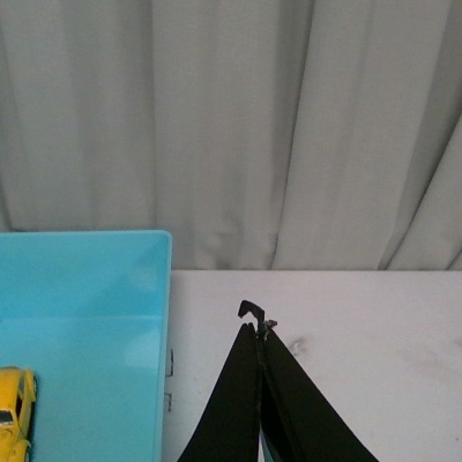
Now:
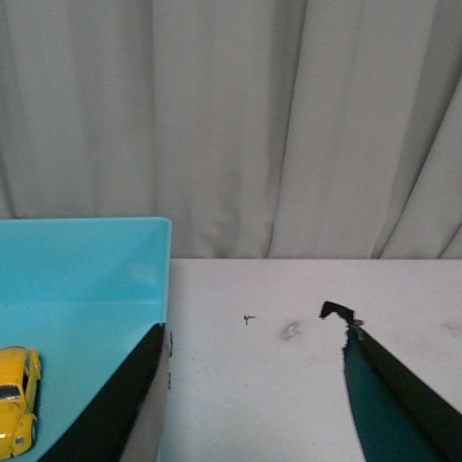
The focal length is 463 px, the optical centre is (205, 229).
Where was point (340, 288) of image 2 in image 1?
[347, 301]
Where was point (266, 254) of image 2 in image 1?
[269, 266]
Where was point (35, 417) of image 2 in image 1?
[29, 443]
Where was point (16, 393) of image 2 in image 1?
[9, 418]
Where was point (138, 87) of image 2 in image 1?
[137, 95]
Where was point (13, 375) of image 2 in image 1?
[6, 400]
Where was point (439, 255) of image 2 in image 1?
[448, 267]
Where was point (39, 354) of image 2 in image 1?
[35, 373]
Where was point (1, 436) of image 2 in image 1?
out of view
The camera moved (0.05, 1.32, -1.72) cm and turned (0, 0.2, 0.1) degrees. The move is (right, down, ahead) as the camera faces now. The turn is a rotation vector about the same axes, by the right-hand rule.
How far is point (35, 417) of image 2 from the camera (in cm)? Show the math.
Same point in image 1: (29, 443)
Lens distortion: small
With the camera's turn undone = (29, 443) rotated by (0, -0.2, -0.1) degrees = (28, 444)
Shift in y = 444 − 417 = 27 px
Pixels from centre = 444 − 229 = 215 px
Depth = (focal length × move down − pixels from centre × move ahead) / shift = (463 × 1.32 − 215 × (-1.72)) / 27 = (611.16 − (-369.8)) / 27 = 980.96 / 27 = 36.3 cm
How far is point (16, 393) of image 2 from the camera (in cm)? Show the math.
Same point in image 1: (9, 418)
Lens distortion: small
With the camera's turn undone = (9, 418) rotated by (0, -0.2, -0.1) degrees = (7, 419)
Shift in y = 419 − 393 = 26 px
Pixels from centre = 419 − 229 = 190 px
Depth = (focal length × move down − pixels from centre × move ahead) / shift = (463 × 1.32 − 190 × (-1.72)) / 26 = (611.16 − (-326.8)) / 26 = 937.96 / 26 = 36.1 cm
